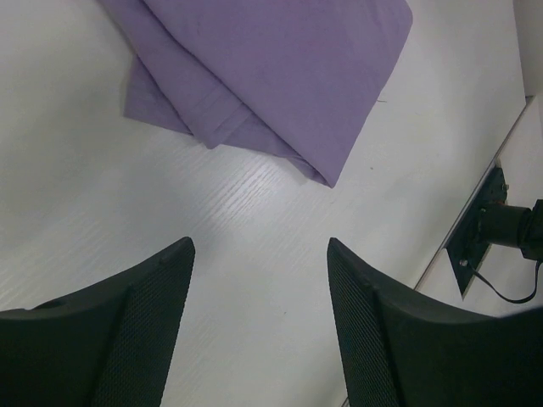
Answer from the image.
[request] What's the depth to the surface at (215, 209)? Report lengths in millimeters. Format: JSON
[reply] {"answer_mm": 250}
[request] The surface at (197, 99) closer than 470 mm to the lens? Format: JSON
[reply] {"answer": true}
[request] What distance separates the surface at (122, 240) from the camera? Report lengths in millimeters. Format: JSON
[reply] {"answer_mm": 213}
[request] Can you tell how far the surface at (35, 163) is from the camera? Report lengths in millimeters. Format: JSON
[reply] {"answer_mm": 181}
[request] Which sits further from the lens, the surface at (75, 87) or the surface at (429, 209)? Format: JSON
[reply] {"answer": "surface at (429, 209)"}
